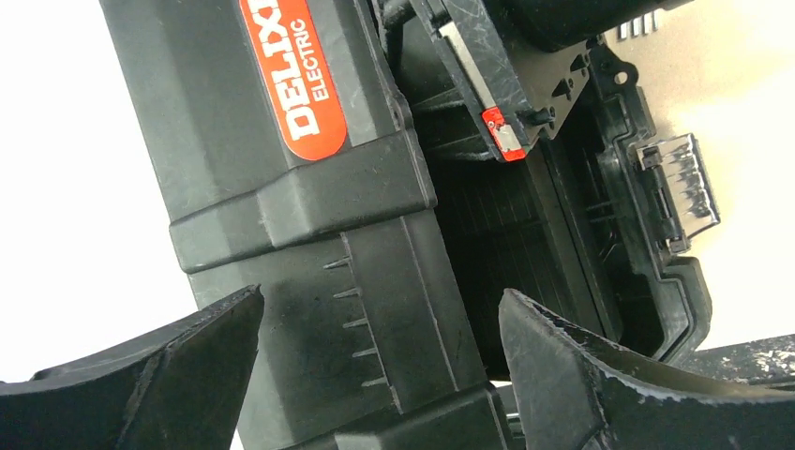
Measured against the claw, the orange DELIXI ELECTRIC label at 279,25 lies left.
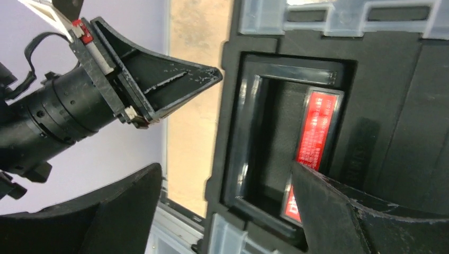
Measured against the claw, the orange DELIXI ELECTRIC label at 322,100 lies right.
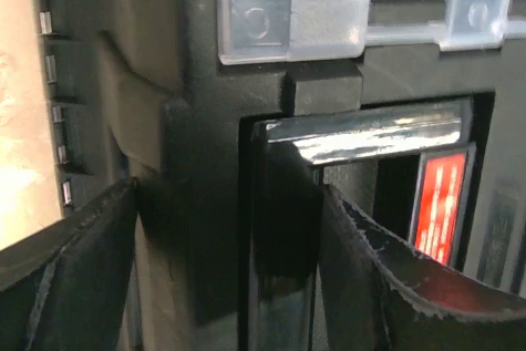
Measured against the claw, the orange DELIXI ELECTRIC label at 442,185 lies right.
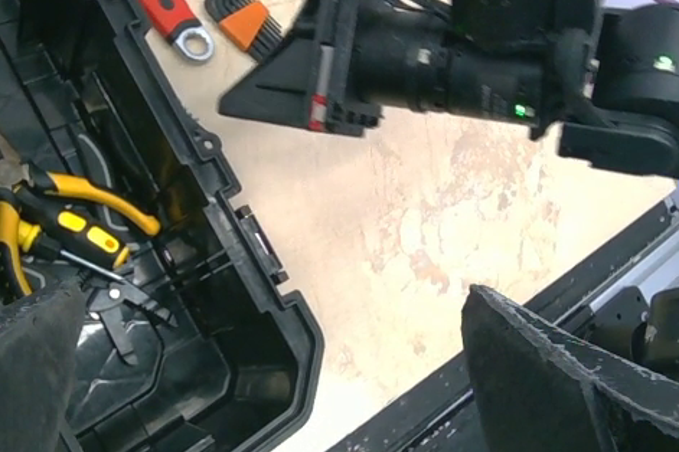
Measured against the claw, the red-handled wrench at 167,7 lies left.
